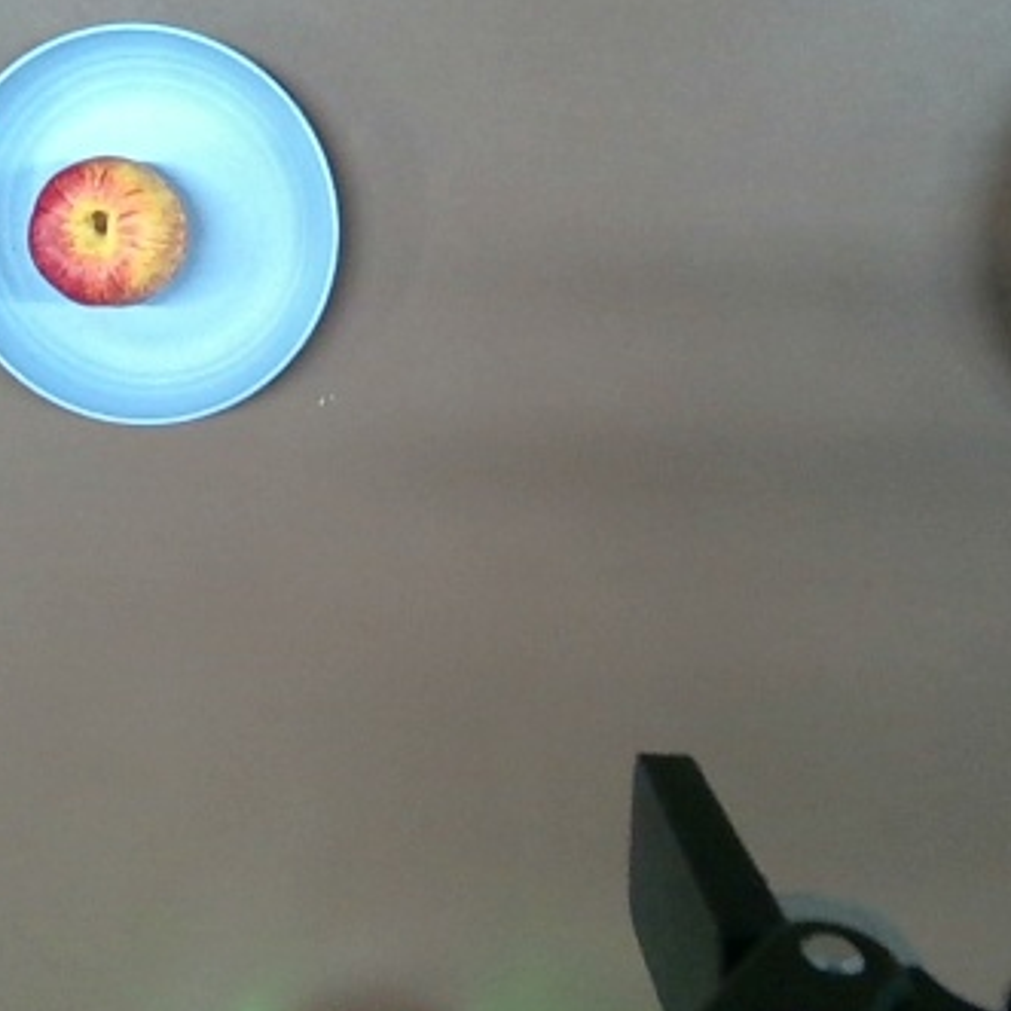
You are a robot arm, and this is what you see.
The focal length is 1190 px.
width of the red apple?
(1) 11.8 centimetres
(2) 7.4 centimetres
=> 2
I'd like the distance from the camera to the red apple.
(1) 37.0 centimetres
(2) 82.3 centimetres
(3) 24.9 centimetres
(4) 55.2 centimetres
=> 4
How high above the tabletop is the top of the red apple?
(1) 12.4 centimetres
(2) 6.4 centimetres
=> 2
